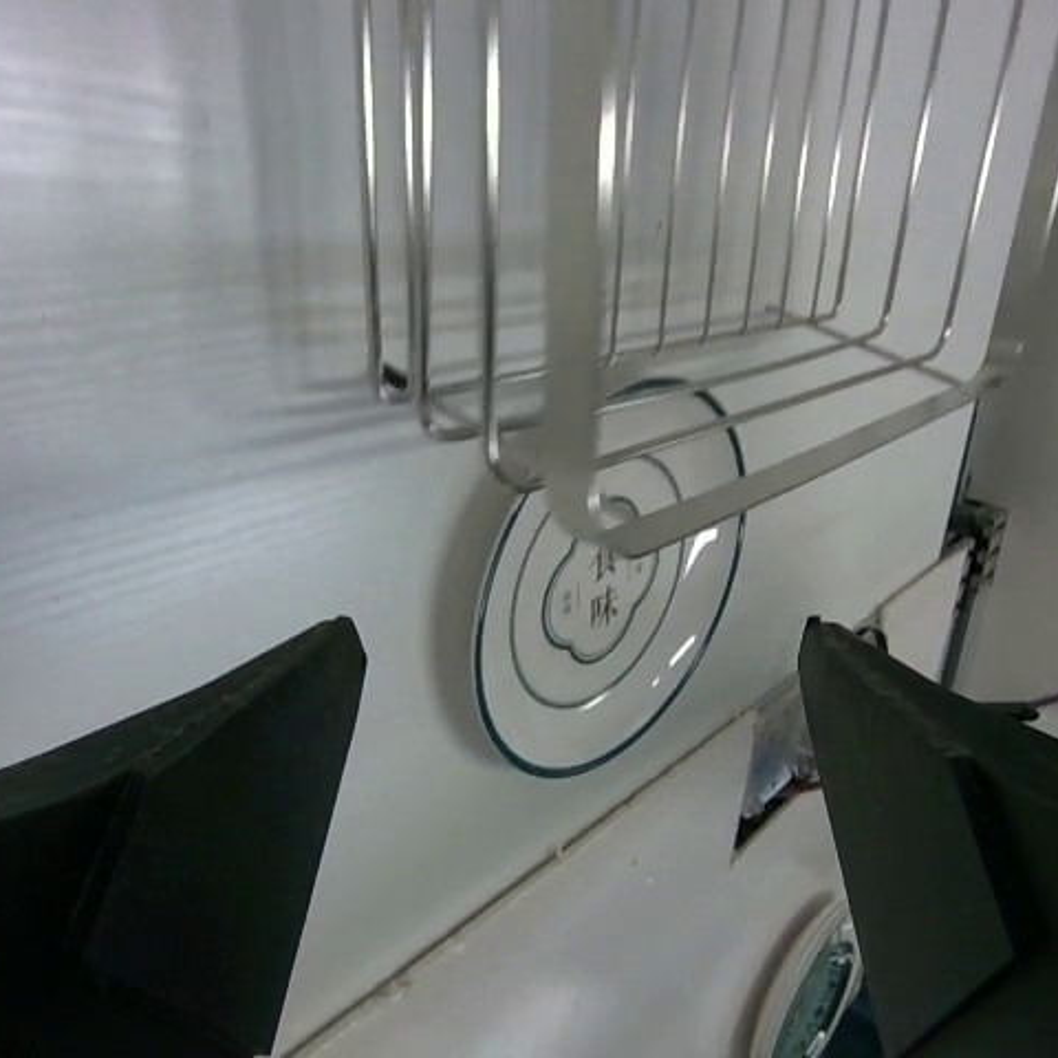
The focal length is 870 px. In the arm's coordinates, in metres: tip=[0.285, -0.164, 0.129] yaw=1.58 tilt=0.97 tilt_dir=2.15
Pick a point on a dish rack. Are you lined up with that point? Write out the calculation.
Dish rack: at (710, 276)
Going straight down, the gripper lands at: (196, 477)
Gap right in the image ≈ 0.225 m
Gap up in the image ≈ 0.029 m
Image right, in the arm's axes = (cos(yaw), sin(yaw)) = (cos(1.58), sin(1.58)) = (-0.009, 1.000)
Image up, in the arm's axes = (-sin(yaw), cos(yaw)) = (-1.000, -0.009)
Move = gap right * image right + gap up * image up = 0.225 * (-0.009, 1.000) + 0.029 * (-1.000, -0.009) = (-0.031, 0.225) m
Target = tip + move = (0.285, -0.164) + (-0.031, 0.225) = (0.254, 0.061) m
Length of the move = sqrt((-0.031)^2 + 0.225^2) = 0.227 m
Lined up (within 0.02 m)? 0.227 >= 0.02, so no
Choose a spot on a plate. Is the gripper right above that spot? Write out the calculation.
Plate: at (594, 638)
Going straight down, the gripper lands at: (196, 477)
Gap right in the image ≈ 0.160 m
Gap up in the image ≈ -0.123 m
Image right, in the arm's axes = (cos(yaw), sin(yaw)) = (cos(1.58), sin(1.58)) = (-0.009, 1.000)
Image up, in the arm's axes = (-sin(yaw), cos(yaw)) = (-1.000, -0.009)
Move = gap right * image right + gap up * image up = 0.160 * (-0.009, 1.000) + (-0.123) * (-1.000, -0.009) = (0.122, 0.161) m
Target = tip + move = (0.285, -0.164) + (0.122, 0.161) = (0.407, -0.003) m
Length of the move = sqrt(0.122^2 + 0.161^2) = 0.202 m
Lined up (within 0.02 m)? 0.202 >= 0.02, so no
